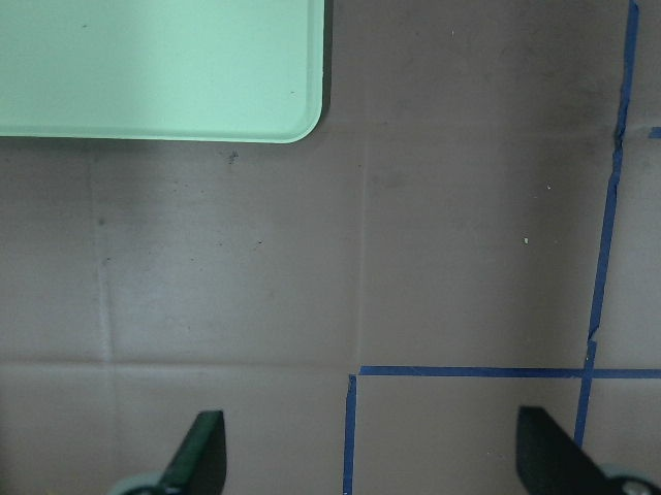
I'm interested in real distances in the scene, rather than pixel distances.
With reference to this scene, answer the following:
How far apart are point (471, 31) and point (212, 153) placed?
254mm

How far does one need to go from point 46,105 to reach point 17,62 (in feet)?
0.143

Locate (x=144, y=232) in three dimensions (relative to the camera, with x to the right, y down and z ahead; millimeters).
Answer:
(-178, -14, 454)

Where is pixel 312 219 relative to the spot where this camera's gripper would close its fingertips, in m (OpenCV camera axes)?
(-0.031, -0.084, 0.291)

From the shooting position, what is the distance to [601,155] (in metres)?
0.440

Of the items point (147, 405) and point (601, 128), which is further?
point (147, 405)

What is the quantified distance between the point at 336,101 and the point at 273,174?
0.087 metres

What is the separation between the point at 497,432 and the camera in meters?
0.495

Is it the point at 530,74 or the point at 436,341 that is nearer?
the point at 530,74

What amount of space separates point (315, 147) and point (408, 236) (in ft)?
0.394

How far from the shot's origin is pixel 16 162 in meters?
0.442

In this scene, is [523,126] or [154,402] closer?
[523,126]

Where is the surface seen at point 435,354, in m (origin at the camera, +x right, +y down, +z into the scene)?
(0.102, 0.106, 0.478)

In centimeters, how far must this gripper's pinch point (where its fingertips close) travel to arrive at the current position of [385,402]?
34.6

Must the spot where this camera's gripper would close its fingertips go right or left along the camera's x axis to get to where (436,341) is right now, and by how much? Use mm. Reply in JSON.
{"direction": "right", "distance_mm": 91}

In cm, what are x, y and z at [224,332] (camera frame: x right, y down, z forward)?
(-10.6, 8.4, 47.4)

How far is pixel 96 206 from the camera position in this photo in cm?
45.0

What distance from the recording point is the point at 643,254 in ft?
1.503

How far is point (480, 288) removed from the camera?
1.525 ft

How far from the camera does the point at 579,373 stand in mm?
483

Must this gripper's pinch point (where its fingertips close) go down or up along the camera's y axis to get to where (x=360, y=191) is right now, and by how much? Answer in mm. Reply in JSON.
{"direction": "up", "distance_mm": 110}

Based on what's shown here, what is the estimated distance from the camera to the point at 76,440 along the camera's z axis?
19.60 inches

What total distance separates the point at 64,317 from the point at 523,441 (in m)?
0.460

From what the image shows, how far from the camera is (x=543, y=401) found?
488 mm

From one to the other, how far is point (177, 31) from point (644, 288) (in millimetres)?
497
